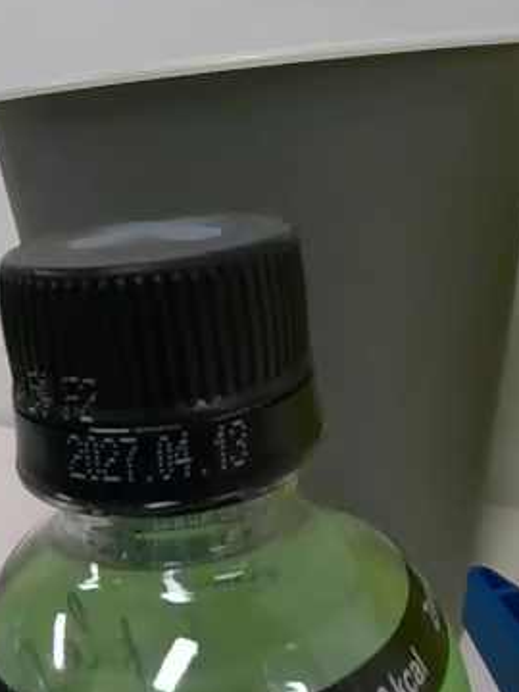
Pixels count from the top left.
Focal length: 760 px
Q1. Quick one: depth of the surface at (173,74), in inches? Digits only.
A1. 7.7

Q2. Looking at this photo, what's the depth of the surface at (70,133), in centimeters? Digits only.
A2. 21.1

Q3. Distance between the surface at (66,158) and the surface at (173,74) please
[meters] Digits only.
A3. 0.042

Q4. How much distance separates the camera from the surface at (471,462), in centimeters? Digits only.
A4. 28.4

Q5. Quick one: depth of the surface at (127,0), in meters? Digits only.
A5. 0.405

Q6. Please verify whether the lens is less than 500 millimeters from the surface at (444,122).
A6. yes

